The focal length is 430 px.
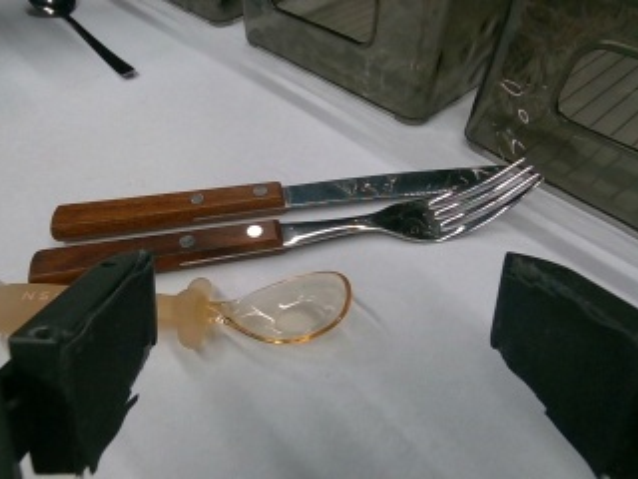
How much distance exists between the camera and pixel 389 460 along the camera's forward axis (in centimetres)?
12.4

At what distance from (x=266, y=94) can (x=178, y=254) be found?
0.423 feet

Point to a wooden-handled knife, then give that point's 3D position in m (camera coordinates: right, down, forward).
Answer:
(357, 186), at (0.017, -0.023, 0.193)

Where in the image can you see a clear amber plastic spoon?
(288, 306)

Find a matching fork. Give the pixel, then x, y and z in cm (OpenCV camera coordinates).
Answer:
(397, 218), at (3.2, -0.9, 18.1)

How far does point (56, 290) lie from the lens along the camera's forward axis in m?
0.140

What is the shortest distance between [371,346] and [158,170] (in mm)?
132

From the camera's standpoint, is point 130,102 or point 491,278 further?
point 130,102

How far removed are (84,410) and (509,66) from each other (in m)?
0.192

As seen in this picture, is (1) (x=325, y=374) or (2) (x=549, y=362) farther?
(1) (x=325, y=374)

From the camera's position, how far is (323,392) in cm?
13.7

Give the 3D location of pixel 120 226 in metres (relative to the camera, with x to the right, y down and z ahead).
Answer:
(-0.082, -0.005, 0.172)

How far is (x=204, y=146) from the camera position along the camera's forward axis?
21.9 centimetres

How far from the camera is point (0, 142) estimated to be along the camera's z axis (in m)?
0.223

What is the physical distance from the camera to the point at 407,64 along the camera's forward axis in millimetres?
212

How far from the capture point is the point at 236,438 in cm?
12.6

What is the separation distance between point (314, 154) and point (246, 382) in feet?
0.386

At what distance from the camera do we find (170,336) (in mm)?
148

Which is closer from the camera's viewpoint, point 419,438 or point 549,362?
point 549,362

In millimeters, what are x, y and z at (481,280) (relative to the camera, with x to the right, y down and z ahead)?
(60, 15, 166)
